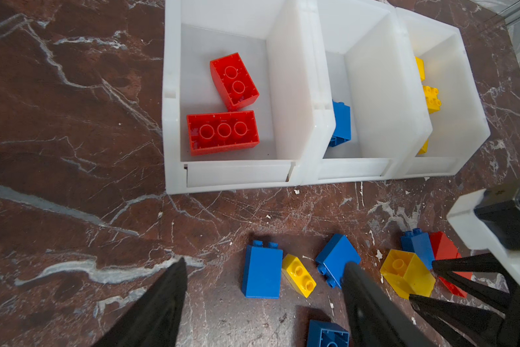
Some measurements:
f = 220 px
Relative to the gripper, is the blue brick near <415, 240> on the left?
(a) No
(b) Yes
a
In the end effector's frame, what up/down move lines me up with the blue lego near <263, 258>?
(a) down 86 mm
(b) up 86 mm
a
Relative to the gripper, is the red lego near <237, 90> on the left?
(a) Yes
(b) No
a
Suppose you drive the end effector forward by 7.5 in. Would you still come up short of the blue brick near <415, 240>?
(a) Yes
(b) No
b
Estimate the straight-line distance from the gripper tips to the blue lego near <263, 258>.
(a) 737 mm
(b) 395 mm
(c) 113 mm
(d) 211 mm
c
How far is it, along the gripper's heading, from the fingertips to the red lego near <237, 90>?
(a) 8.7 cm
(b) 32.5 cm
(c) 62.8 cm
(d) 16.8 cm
d
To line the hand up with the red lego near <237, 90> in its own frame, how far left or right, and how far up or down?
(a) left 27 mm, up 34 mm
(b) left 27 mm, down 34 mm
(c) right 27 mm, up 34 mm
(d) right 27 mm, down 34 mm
a
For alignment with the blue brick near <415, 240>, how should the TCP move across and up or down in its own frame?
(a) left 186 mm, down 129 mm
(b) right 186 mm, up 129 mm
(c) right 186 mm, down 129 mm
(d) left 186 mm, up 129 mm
c
